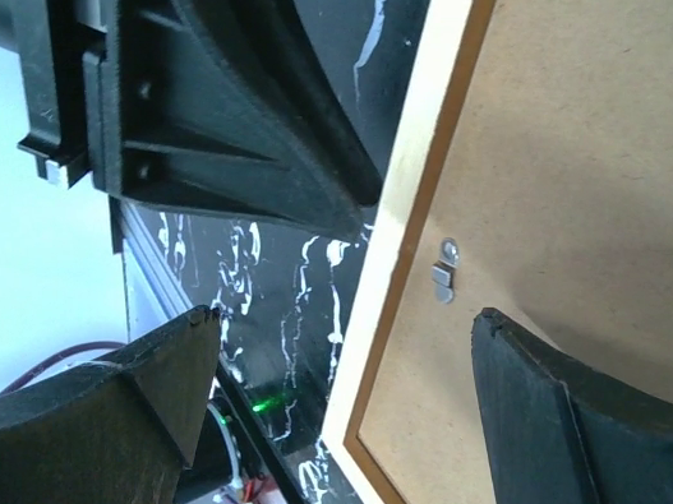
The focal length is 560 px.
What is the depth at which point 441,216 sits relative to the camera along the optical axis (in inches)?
6.97

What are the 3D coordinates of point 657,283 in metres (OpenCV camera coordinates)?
(0.074, 0.007, 0.123)

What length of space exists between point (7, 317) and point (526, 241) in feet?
2.06

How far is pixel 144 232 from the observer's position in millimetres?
551

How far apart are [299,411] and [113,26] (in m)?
0.25

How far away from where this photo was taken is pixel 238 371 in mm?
412

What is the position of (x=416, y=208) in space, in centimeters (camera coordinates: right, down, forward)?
(2.7, -1.4, 18.2)

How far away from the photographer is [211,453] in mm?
406

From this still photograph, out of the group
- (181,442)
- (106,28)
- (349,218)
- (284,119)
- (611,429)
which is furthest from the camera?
(349,218)

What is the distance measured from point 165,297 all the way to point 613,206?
47.4 centimetres

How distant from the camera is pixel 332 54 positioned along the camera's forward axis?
224mm

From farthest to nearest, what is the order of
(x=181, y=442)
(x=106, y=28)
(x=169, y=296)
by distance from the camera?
(x=169, y=296) → (x=106, y=28) → (x=181, y=442)

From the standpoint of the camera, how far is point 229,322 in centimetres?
40.4

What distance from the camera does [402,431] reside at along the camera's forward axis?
22.3 cm

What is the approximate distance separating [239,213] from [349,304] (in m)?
0.08

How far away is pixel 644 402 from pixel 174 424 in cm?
8.8

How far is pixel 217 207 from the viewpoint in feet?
0.63

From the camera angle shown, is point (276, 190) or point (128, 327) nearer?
point (276, 190)

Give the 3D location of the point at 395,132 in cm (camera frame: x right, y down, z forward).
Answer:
(2.2, -4.4, 20.2)

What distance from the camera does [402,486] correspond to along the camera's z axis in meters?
0.23

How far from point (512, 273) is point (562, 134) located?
43 mm

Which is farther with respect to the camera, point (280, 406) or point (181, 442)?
point (280, 406)

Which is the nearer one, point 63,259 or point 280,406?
point 280,406
